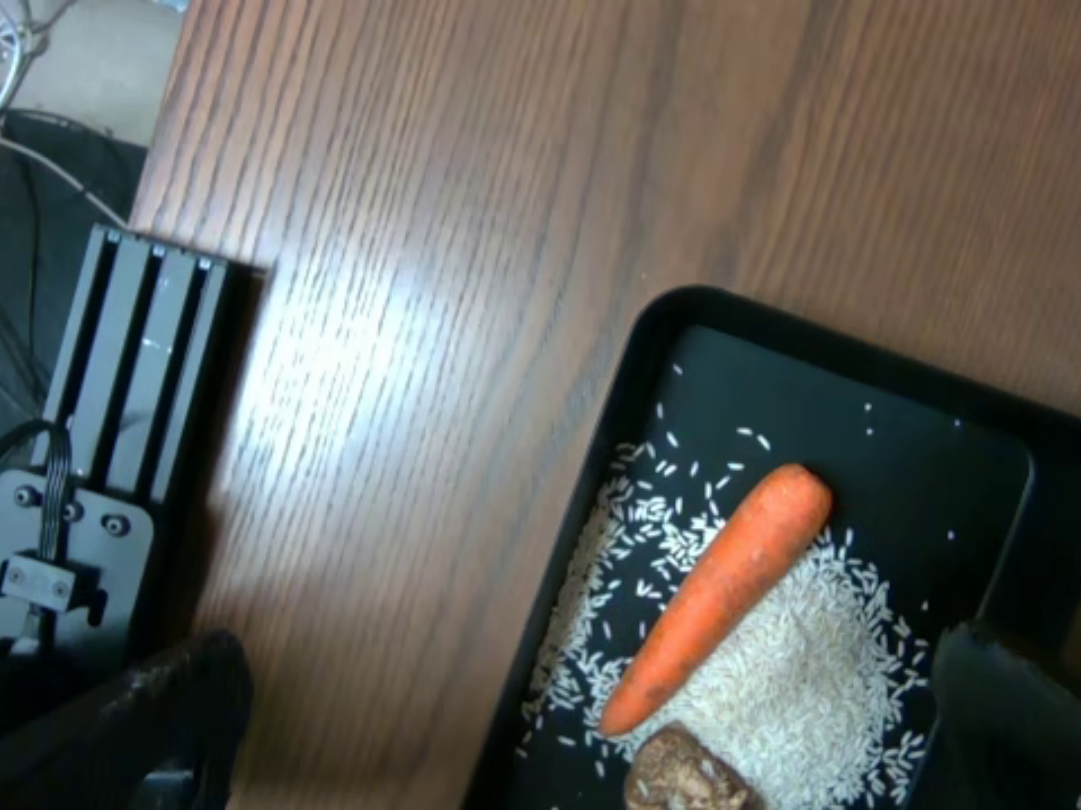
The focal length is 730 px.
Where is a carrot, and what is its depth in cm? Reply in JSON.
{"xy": [760, 543], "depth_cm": 27.7}
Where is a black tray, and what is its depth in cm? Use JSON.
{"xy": [976, 480], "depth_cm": 29.8}
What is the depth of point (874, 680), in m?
0.30
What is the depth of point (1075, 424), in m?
0.26
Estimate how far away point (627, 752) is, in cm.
30.9
